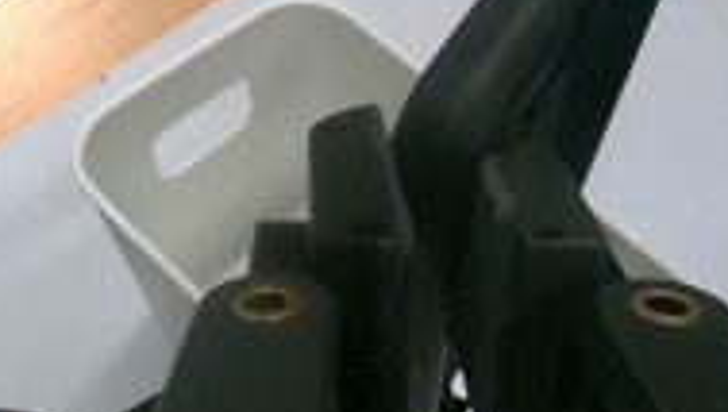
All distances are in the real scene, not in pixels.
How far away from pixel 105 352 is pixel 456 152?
224mm

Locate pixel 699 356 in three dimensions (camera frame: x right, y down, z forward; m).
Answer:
(0.029, 0.013, 0.072)

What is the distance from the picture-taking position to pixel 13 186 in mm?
337

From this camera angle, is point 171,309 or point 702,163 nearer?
point 171,309

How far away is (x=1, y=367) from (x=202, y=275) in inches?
3.04

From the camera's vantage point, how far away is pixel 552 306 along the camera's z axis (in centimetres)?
8.7

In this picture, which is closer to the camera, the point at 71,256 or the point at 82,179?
the point at 82,179

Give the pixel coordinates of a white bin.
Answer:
(121, 179)

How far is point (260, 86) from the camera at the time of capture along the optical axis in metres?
0.28

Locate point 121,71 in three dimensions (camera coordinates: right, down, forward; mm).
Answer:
(-107, -59, 371)

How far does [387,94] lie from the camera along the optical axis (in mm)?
266

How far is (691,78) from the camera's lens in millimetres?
372

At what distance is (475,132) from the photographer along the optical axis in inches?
4.24

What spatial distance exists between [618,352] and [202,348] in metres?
0.04

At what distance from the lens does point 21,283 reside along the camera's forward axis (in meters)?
0.31

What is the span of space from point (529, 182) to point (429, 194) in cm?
1.5

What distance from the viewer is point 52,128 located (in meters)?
0.35

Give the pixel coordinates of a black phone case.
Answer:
(575, 5)

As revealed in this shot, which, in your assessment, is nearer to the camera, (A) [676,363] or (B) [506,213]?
(A) [676,363]
